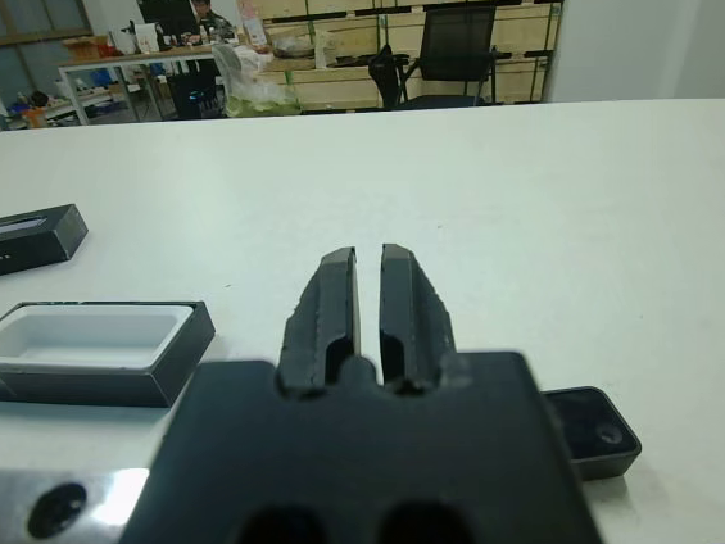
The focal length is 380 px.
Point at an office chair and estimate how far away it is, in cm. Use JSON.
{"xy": [454, 50], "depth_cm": 211.7}
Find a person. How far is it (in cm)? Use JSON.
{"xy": [203, 4], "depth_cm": 346.3}
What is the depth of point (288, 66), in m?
2.475
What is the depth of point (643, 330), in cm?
18.6
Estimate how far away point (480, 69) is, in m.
2.089
